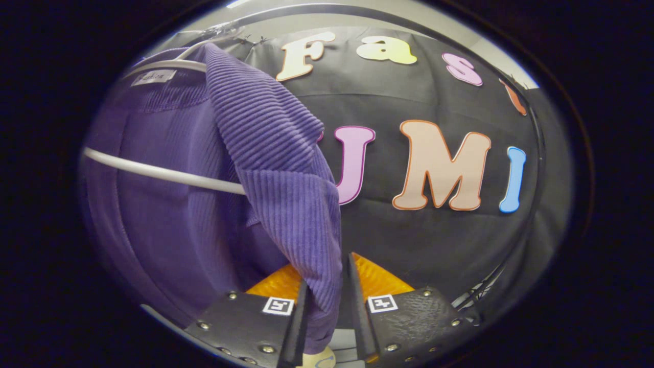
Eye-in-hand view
Can you tell how far pixel (368, 192) is from the camera? Use centimeters. Answer in a sentence. -> In this image, the depth of pixel (368, 192) is roughly 51.3 centimetres.
please estimate depth for pixel (416, 105)
Use centimeters. Answer in a sentence. -> Pixel (416, 105) lies at roughly 40.0 centimetres from the camera.
Give me the range from the camera to pixel (412, 106). Use centimeters. Answer in a sentence. -> The range from the camera to pixel (412, 106) is 40.5 centimetres.
Depth estimate for pixel (358, 229), please. Use centimeters. Answer in a sentence. -> The estimated depth of pixel (358, 229) from the camera is 54.4 centimetres.
How much distance separates the camera from pixel (360, 91)? Use centimeters. Answer in a sentence. -> Seen from the camera, pixel (360, 91) lies at a depth of 44.8 centimetres.
Would you say pixel (397, 116) is behind pixel (304, 76), depth-wise, from the camera's view? Answer yes or no. -> no
Please give distance of pixel (397, 116) from pixel (412, 106). Use centimeters. Answer in a sentence. -> As the crow flies, pixel (397, 116) to pixel (412, 106) is 7.1 centimetres.
